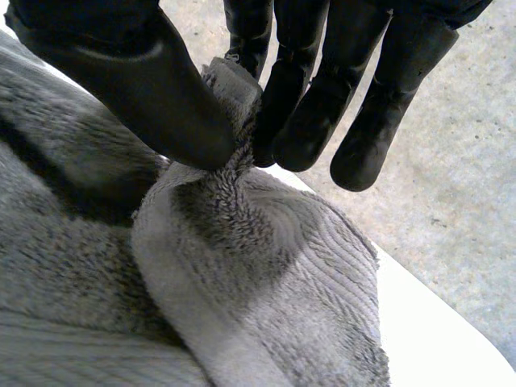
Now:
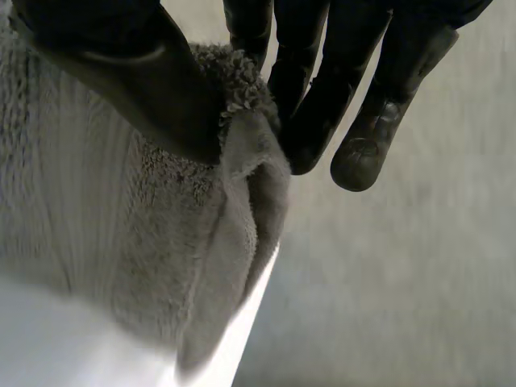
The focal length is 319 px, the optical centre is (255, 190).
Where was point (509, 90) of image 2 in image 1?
out of view
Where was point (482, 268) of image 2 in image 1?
out of view
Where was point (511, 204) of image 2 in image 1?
out of view
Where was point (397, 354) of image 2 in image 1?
out of view
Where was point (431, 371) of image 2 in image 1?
out of view
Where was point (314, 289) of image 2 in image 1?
out of view
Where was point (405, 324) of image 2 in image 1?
out of view
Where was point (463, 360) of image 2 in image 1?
out of view
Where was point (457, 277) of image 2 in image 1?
out of view
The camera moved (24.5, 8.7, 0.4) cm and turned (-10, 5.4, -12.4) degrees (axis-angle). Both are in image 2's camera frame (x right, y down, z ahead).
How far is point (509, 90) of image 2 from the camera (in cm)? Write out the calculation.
Match in image 1: out of view, so can't triangulate
Estimated depth ≈ 48.9 cm
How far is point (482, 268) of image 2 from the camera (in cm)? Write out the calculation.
Match in image 1: out of view, so can't triangulate
Estimated depth ≈ 56.0 cm
